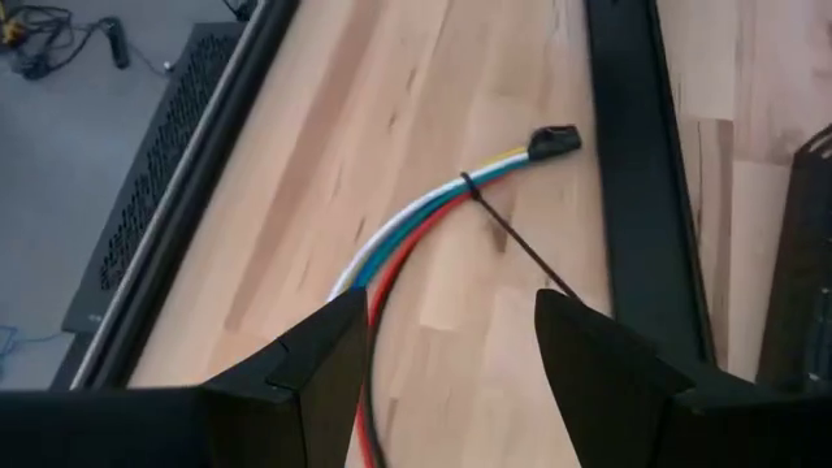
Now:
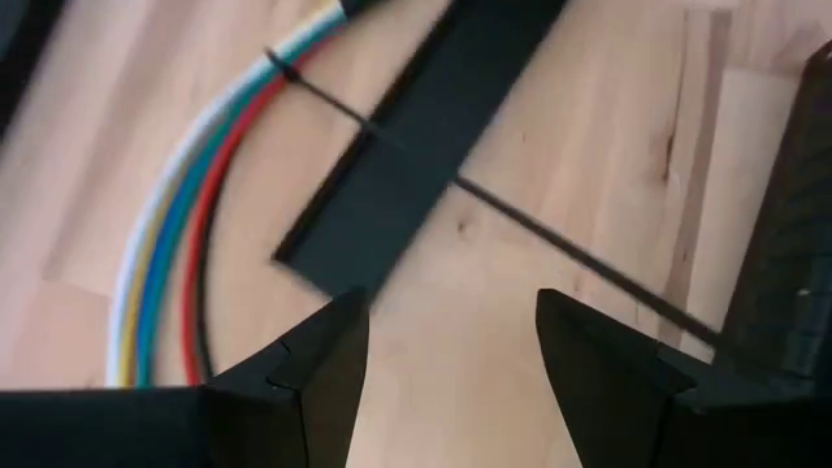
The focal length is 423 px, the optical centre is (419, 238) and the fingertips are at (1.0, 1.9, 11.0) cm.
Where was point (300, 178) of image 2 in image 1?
[460, 275]
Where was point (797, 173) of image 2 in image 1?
[797, 234]
